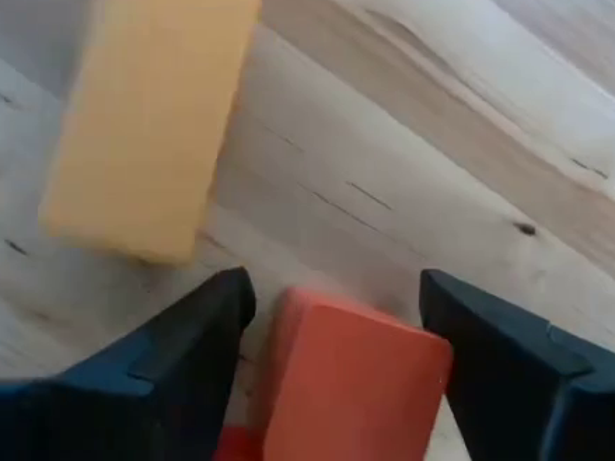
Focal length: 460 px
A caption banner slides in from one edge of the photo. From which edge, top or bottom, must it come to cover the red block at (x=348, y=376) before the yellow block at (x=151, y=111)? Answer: bottom
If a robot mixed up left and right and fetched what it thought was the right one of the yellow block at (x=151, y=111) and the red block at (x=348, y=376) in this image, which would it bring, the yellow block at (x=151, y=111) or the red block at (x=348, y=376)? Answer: the yellow block
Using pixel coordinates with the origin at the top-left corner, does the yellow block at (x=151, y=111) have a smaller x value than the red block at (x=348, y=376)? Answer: yes
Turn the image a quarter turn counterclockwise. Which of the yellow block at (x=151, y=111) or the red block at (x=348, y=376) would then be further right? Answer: the red block
